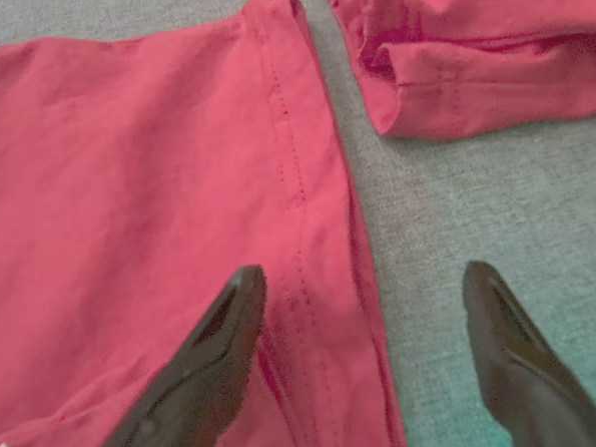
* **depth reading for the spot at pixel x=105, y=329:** 118 mm.
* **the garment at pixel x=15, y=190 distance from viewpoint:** 143 mm.
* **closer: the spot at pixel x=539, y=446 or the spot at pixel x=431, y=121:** The spot at pixel x=539, y=446.
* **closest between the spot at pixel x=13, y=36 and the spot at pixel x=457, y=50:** The spot at pixel x=457, y=50.
